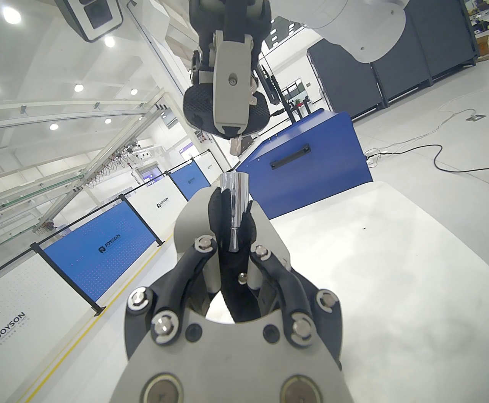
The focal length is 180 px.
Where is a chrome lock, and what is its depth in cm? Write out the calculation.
Position in the image: (234, 187)
Endpoints: (233, 170), (237, 251)
Size in pixels = sqrt((237 - 233)**2 + (251 - 170)**2) = 81 px
Real size ~ 5.3 cm
Depth = focal length * real size / size in pixels = 180 * 5.3 / 81 = 11.8 cm
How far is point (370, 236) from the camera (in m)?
0.37
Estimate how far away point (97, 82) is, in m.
4.04
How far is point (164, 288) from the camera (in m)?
0.07
